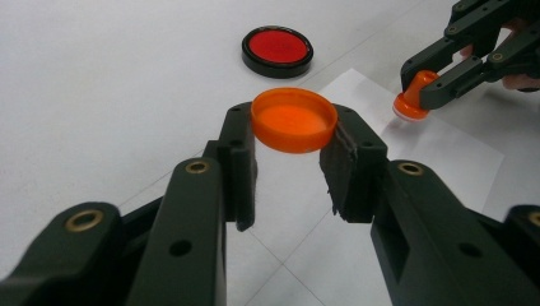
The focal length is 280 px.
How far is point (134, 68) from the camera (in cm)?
24.1
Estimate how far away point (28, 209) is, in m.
0.158
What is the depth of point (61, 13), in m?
0.279
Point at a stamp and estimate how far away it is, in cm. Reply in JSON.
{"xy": [413, 96], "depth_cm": 19.9}
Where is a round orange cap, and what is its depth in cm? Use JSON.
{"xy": [293, 121], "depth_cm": 10.7}
